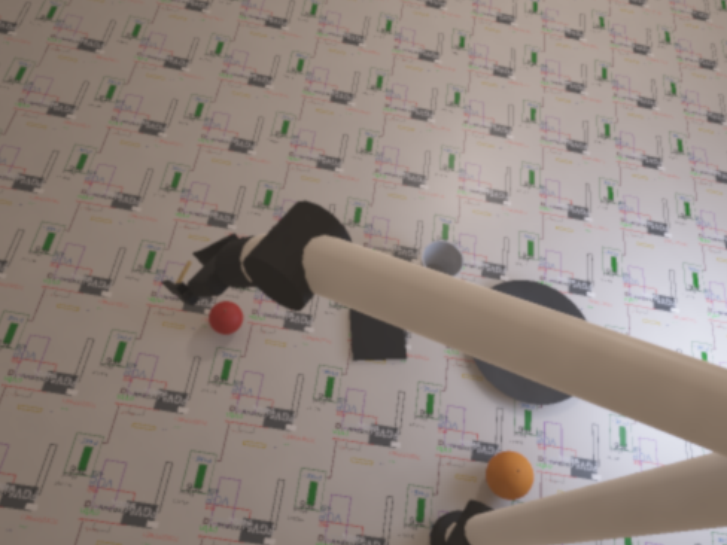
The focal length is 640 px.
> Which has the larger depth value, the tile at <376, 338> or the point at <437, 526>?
tile at <376, 338>
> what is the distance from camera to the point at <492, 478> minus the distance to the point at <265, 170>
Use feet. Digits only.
-0.9
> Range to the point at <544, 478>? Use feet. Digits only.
3.8
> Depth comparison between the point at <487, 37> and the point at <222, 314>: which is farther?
point at <487, 37>
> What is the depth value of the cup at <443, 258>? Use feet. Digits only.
4.3
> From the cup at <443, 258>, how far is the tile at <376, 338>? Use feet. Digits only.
0.7
